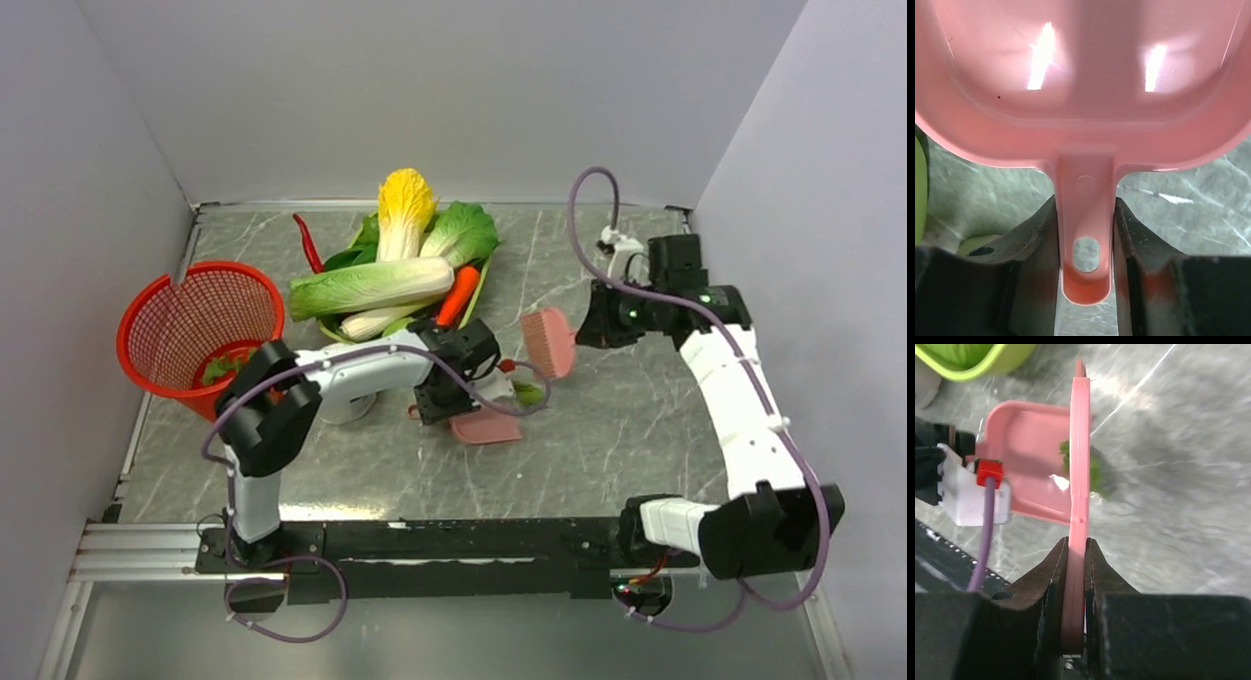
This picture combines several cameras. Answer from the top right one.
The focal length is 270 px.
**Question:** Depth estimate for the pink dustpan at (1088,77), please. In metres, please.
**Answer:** Roughly 0.126 meters

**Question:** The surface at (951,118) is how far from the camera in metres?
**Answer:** Roughly 0.118 meters

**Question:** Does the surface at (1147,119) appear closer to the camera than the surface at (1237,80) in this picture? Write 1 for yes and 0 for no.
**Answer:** 0

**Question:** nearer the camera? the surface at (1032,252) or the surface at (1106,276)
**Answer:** The surface at (1032,252)

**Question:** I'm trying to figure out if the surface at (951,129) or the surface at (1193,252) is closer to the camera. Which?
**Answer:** The surface at (951,129)

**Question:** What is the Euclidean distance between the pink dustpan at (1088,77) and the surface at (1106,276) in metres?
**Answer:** Roughly 0.096 meters

